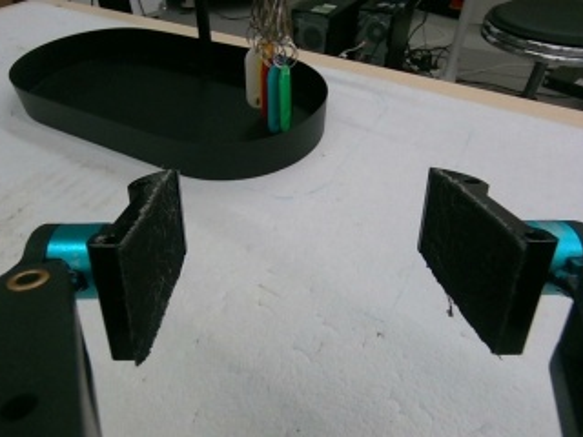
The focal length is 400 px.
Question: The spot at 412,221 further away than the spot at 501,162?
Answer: Nope.

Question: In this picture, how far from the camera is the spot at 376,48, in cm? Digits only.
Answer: 162.5

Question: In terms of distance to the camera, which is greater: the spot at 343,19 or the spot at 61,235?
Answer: spot at 343,19

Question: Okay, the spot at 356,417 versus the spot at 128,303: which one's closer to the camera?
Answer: spot at 128,303

